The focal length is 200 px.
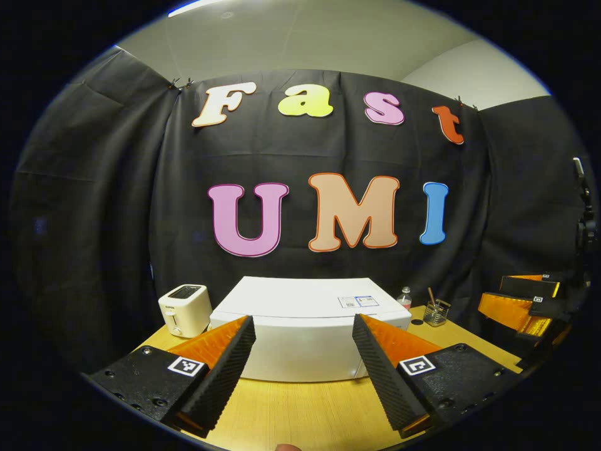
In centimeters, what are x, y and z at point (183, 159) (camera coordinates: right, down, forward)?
(-49.1, -31.6, 69.3)

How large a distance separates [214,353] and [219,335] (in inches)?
1.00

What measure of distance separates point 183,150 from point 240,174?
0.311 m

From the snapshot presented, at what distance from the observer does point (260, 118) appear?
0.703m

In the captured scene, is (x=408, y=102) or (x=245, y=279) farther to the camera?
(x=408, y=102)

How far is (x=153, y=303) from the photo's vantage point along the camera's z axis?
2.052 feet

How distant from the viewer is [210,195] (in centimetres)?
69.2

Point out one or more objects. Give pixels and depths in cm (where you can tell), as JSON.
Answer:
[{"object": "tabletop", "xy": [303, 413]}, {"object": "toaster", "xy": [185, 308], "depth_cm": 47.9}, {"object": "microwave oven", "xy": [303, 339], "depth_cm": 31.1}, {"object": "small glass-looking cup", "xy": [436, 311]}]

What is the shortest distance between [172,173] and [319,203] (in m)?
0.616

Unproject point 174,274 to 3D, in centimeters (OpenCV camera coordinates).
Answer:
(-52.2, 22.5, 69.1)

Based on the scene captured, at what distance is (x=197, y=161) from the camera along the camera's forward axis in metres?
0.698

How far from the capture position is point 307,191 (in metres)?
0.695

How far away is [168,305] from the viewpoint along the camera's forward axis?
0.446m

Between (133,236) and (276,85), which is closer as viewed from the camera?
(133,236)

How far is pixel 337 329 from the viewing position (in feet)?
1.010

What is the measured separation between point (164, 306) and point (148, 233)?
389 mm

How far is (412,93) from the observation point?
2.283 ft
